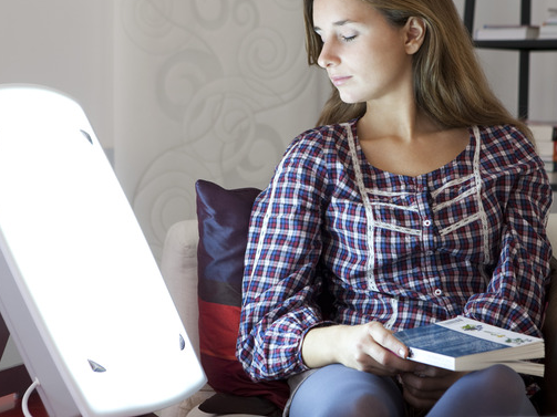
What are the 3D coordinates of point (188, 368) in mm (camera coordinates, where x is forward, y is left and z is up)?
(1265, 121, -217)

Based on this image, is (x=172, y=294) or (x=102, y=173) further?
(x=172, y=294)

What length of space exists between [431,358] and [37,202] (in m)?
0.55

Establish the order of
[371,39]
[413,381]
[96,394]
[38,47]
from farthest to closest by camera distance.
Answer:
[38,47] > [371,39] > [413,381] > [96,394]

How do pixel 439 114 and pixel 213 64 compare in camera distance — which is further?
pixel 213 64

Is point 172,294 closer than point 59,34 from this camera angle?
Yes

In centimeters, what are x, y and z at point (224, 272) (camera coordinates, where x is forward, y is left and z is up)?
(162, 9, -11)

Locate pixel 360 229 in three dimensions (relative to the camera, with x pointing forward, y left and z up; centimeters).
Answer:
(155, -14, -4)

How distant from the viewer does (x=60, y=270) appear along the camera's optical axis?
1.14m

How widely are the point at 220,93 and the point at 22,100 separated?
151cm

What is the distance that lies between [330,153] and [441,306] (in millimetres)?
325

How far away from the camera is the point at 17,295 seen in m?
1.10

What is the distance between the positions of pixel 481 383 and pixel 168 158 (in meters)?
1.59

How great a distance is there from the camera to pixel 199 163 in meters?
2.69

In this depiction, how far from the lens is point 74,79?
98.1 inches

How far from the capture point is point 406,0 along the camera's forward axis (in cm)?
162

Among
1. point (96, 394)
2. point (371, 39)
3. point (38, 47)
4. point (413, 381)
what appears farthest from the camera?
point (38, 47)

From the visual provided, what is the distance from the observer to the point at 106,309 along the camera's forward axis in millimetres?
1193

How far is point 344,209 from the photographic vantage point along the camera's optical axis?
5.13 ft

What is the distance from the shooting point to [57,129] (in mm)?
1239

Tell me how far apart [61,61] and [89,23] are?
0.13 metres

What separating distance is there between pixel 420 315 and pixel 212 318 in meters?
0.37

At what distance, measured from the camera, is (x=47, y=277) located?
1120 millimetres
